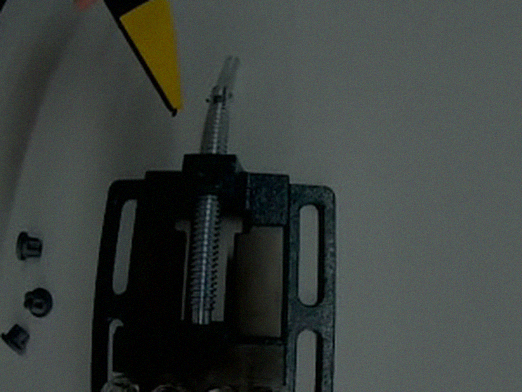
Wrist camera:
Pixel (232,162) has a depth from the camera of 17.8 centimetres.
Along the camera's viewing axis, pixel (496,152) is 23.5 centimetres out.
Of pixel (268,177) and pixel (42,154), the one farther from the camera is pixel (42,154).
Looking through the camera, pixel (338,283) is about 20.2 centimetres away.
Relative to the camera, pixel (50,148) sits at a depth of 23.5 centimetres.
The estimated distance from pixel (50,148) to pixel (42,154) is 0.8 centimetres.
